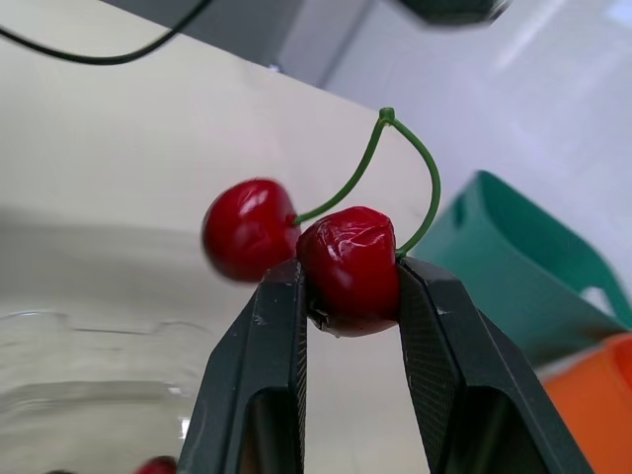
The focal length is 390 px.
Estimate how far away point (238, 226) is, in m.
0.10
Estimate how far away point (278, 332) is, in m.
0.07
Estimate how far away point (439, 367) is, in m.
0.06
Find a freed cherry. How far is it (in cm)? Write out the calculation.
Location: (346, 252)
Opposite edges: (340, 211), (360, 335)
Span in pixels = √((360 - 340)² + (335 - 211)²) = 126 px
True span ≈ 3.0 cm
Depth = focal length · true span / span in pixels = 390 · 3.0 / 126 = 9.3 cm
